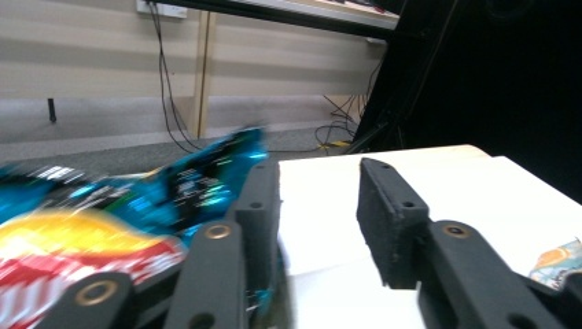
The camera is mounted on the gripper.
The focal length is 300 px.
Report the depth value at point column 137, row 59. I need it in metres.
roughly 1.16 m
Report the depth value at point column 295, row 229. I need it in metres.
roughly 0.31 m
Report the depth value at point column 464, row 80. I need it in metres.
roughly 1.39 m
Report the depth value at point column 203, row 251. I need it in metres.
roughly 0.06 m
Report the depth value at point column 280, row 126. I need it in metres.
roughly 1.84 m
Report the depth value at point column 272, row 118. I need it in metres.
roughly 1.83 m
